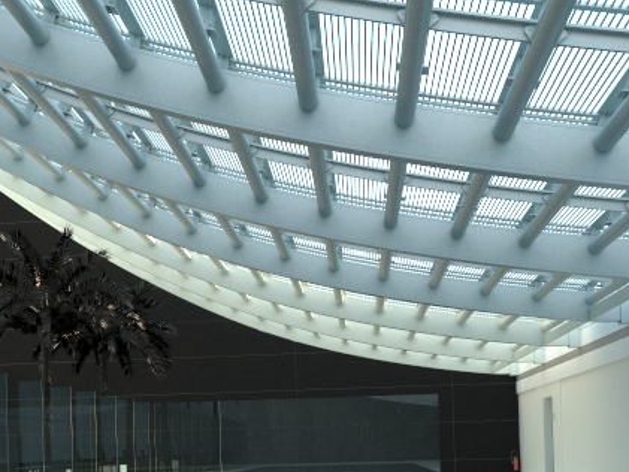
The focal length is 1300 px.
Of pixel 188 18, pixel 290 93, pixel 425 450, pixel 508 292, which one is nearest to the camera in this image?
pixel 188 18

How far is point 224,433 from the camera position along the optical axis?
42318 mm

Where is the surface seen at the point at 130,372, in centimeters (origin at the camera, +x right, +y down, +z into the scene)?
(-607, 449, 4278)

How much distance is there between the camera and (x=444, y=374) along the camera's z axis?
43707mm

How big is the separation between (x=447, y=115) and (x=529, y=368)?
91.1 feet

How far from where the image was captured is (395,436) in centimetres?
4211

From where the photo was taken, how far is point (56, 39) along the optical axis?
1367cm

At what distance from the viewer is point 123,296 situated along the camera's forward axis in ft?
108

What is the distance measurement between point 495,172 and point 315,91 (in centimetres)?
196

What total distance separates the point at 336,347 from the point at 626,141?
3058 centimetres

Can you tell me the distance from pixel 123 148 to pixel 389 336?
20.0 meters

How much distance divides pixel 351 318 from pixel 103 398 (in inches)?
290

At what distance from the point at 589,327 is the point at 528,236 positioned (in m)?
12.0

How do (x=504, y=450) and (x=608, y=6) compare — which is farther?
(x=504, y=450)

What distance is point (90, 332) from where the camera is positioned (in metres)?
34.0

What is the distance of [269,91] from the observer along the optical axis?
13.5 meters

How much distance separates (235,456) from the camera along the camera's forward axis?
42.2 metres

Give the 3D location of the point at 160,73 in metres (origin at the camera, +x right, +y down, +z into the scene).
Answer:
(-1.58, -1.63, 13.57)

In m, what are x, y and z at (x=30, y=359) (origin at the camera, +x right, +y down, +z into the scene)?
(-9.78, 4.19, 44.27)

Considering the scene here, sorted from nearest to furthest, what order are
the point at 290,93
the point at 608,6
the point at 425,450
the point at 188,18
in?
the point at 608,6 < the point at 188,18 < the point at 290,93 < the point at 425,450

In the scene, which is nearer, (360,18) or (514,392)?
(360,18)

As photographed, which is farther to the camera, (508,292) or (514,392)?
(514,392)

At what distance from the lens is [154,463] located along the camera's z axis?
4203cm
